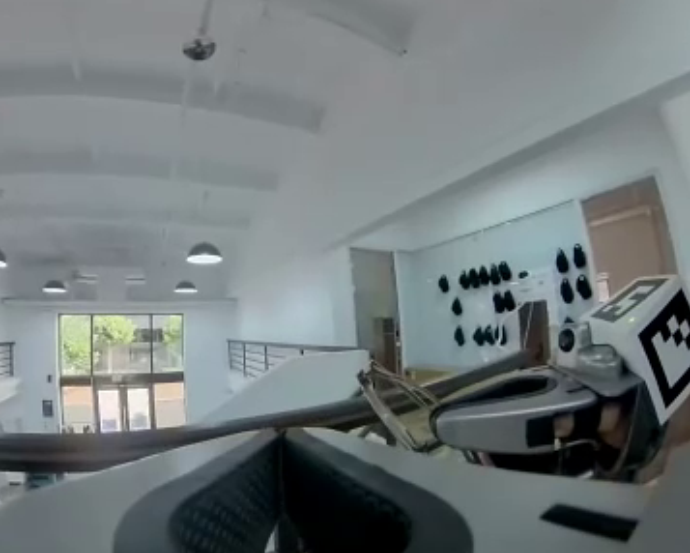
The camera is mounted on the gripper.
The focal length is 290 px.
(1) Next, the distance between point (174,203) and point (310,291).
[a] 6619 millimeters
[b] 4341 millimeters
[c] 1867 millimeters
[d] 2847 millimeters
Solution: [d]
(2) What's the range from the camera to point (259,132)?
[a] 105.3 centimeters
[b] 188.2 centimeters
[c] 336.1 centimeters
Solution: [c]
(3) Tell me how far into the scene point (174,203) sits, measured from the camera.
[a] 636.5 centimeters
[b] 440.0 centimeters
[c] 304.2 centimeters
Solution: [b]
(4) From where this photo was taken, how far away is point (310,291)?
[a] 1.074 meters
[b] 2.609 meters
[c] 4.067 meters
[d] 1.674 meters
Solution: [c]
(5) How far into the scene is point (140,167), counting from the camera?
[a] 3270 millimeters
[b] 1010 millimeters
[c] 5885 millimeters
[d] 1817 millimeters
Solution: [a]
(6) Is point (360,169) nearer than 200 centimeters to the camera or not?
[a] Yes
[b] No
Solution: [b]
